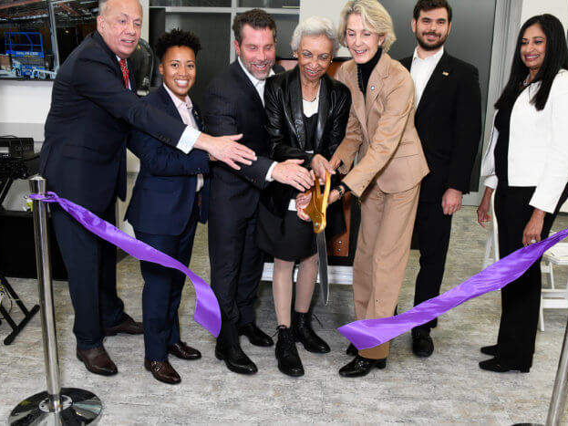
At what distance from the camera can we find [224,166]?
252 cm

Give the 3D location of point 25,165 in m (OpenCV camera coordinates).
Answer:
(-1.51, -0.28, 3.15)

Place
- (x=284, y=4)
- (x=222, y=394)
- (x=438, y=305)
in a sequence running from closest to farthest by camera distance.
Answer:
(x=438, y=305) < (x=222, y=394) < (x=284, y=4)

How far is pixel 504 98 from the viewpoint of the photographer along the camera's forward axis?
259 centimetres

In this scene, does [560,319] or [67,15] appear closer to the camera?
[560,319]

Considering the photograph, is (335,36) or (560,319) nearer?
(335,36)

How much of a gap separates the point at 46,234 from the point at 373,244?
154 cm

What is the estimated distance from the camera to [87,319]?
2.62 meters

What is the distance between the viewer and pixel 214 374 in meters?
2.67

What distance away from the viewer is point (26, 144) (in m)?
3.23

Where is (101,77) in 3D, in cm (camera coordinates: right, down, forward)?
(-77, -58, 228)

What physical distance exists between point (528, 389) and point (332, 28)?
6.42 feet

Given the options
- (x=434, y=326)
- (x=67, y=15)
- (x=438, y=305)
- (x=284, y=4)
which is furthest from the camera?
(x=284, y=4)

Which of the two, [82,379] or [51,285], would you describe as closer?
[51,285]

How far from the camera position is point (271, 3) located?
24.0 ft

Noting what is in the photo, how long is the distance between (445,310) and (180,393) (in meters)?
1.26

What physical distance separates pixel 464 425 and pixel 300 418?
2.31 feet

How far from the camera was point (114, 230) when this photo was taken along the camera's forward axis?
7.15ft

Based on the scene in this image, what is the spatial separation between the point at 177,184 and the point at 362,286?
44.0 inches

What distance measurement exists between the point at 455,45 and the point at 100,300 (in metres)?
6.00

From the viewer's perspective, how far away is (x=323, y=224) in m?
2.24

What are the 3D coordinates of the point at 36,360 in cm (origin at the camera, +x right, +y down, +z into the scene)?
(-128, 76, 278)

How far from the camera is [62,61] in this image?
4.45m
